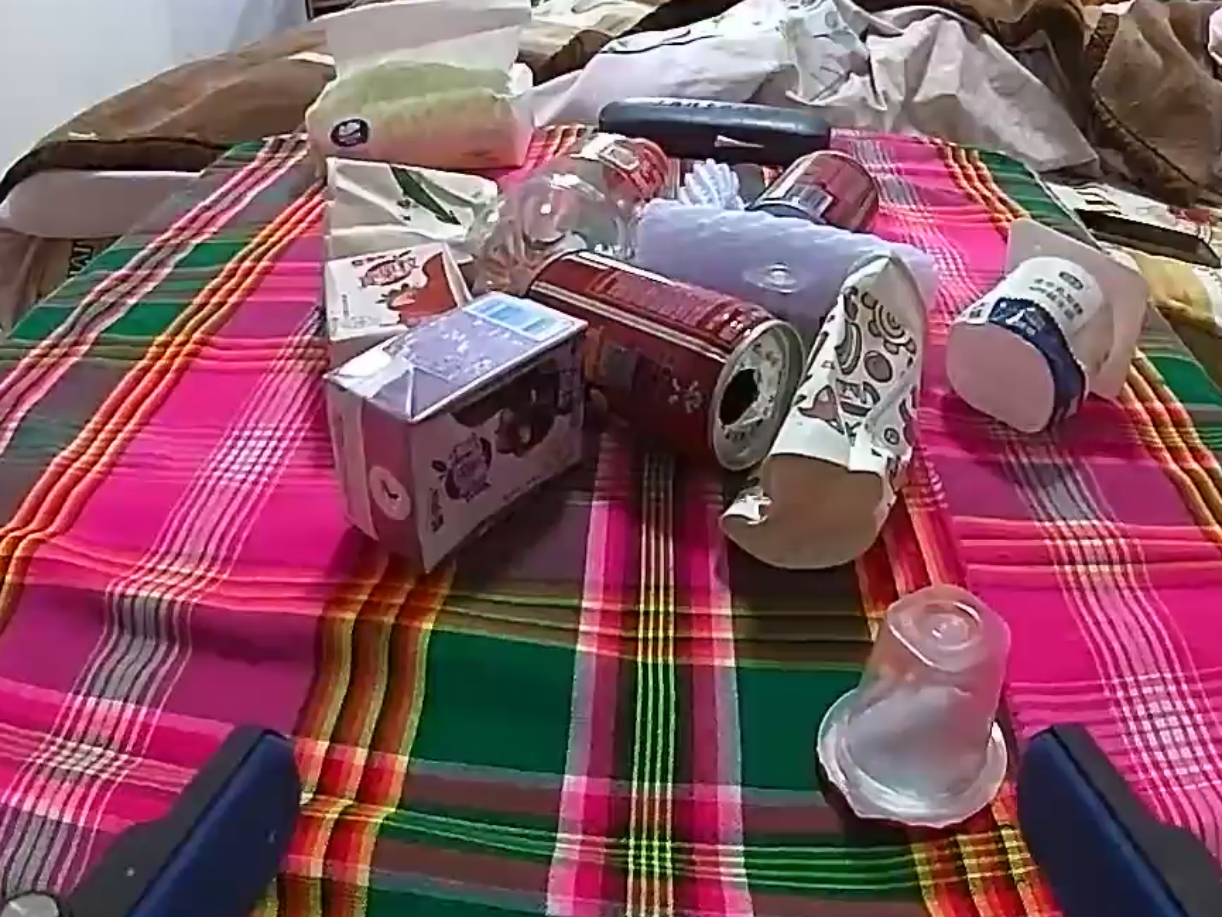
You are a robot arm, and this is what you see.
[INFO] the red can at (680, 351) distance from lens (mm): 245
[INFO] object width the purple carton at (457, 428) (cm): 7.6
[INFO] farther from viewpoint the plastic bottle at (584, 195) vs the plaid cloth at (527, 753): plastic bottle
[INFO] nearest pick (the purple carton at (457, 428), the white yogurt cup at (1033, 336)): purple carton
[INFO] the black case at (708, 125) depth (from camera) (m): 0.505
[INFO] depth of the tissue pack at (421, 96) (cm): 47.7
